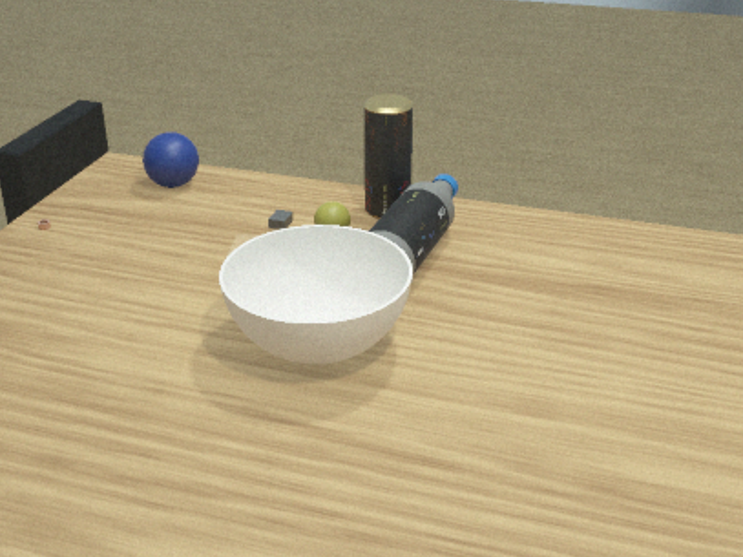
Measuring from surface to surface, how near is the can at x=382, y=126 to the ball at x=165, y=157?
approx. 21 centimetres
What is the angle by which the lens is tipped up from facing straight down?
approx. 59 deg
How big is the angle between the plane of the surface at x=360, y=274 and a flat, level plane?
approx. 59 deg
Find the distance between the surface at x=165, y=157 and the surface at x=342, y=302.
approx. 33 centimetres
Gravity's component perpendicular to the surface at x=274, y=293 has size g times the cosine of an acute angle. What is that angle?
approx. 50 deg
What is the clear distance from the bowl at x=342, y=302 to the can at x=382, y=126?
approx. 15 centimetres
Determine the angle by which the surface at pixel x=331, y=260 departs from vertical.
approx. 25 deg
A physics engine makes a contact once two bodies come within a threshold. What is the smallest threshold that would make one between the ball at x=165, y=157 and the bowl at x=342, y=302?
approx. 27 centimetres
